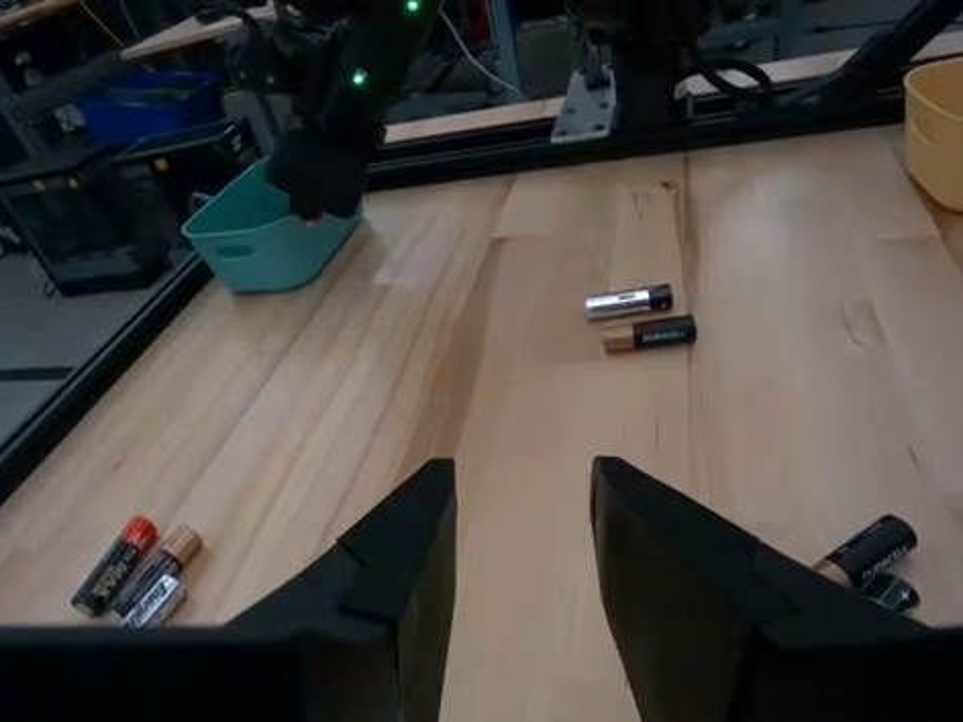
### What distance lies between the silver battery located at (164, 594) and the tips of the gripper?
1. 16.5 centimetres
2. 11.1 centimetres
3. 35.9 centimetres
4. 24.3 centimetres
4

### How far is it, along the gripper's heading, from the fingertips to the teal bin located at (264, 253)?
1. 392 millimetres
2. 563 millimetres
1

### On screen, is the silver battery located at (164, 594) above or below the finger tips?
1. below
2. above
1

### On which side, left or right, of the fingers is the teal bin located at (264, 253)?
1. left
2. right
1

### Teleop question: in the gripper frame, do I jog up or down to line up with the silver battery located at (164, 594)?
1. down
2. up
1

